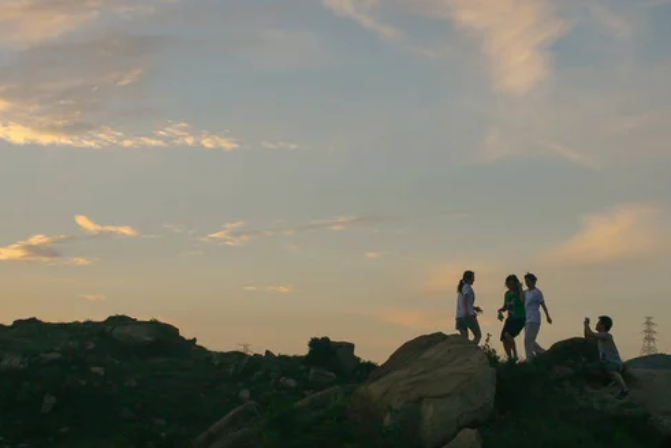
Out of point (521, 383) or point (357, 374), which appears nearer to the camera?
point (521, 383)

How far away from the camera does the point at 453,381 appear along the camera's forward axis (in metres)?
17.7

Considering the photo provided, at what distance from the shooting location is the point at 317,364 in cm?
3606

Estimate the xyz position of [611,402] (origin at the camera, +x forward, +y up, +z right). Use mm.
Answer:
(19049, -3547, 5486)

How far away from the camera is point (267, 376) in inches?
1341

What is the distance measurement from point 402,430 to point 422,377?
4.06ft

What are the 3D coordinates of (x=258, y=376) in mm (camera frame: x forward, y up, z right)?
(33986, -5451, -2737)

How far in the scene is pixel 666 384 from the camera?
20.3 meters

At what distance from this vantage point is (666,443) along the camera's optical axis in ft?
25.1

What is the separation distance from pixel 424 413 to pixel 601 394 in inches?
178

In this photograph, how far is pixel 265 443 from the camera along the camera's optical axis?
59.5 feet

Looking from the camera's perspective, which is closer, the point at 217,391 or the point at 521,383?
the point at 521,383

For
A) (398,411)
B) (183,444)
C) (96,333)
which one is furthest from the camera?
(96,333)

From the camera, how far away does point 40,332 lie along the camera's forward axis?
40087 mm

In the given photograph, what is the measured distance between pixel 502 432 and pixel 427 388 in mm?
1556

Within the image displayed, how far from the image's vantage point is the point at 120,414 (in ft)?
97.6

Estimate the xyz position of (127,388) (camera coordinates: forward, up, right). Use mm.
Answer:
(32046, -5572, -7025)

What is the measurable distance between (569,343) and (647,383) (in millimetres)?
1970

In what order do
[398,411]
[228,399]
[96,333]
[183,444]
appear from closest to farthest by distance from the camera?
[398,411] → [183,444] → [228,399] → [96,333]

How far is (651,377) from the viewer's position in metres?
20.8

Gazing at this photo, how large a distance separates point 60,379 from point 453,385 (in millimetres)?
17777

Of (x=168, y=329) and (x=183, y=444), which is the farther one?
(x=168, y=329)

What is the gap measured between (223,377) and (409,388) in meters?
17.5
